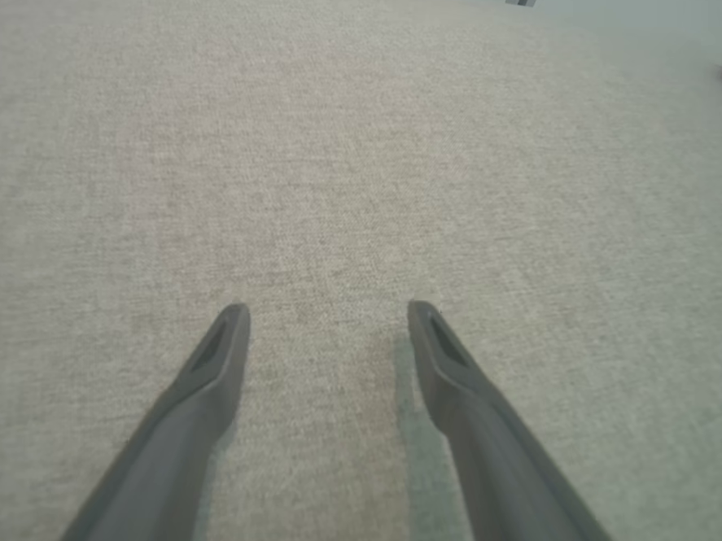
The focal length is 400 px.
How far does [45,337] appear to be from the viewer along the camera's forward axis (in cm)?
8.9

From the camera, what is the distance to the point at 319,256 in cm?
11.9

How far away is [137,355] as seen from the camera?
0.302 feet

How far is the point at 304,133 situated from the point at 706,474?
16.6cm

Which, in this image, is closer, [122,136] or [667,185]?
[122,136]

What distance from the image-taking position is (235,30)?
197mm

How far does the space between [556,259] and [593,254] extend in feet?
0.056

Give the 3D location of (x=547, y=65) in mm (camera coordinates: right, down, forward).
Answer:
(111, -123, 241)

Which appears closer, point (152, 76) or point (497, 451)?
point (497, 451)

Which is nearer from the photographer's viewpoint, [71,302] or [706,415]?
[71,302]

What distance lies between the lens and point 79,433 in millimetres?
81

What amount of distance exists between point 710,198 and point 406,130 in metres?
0.144

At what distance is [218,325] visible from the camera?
90 mm

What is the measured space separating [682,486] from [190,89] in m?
0.207

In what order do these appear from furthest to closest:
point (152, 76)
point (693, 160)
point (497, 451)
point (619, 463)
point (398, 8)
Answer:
point (398, 8)
point (693, 160)
point (152, 76)
point (619, 463)
point (497, 451)

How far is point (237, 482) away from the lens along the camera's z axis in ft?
0.278

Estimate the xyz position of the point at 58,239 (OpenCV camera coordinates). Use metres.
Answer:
(-0.082, -0.008, 0.103)

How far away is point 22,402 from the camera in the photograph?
8.1 centimetres

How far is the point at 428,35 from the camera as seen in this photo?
238mm

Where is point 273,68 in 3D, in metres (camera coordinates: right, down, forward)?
(-0.040, -0.092, 0.177)

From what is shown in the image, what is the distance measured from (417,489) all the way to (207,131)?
0.130 meters

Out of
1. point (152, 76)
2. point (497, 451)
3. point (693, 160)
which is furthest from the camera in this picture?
point (693, 160)

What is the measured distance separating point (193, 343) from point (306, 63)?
14.7cm
